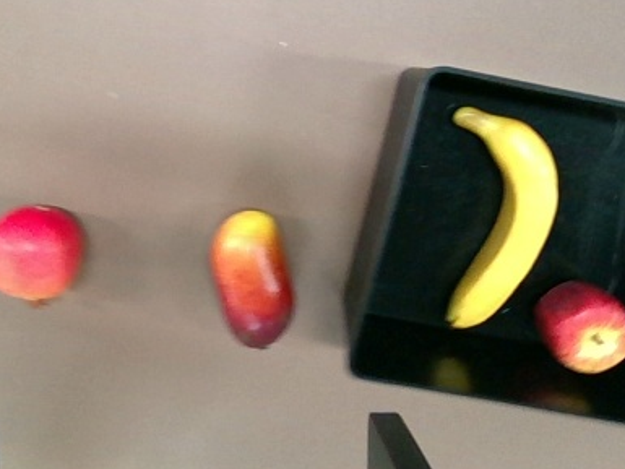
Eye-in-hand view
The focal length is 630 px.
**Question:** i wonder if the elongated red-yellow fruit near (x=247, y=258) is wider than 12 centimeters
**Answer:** Nope

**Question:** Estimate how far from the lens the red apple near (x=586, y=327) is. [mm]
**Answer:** 510 millimeters

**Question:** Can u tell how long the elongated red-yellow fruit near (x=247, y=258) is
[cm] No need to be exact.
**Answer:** 12 centimeters

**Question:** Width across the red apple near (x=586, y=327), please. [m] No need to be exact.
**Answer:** 0.07 meters

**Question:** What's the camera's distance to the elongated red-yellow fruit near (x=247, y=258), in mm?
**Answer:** 514 millimeters

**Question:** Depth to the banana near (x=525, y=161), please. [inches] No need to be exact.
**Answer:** 19 inches

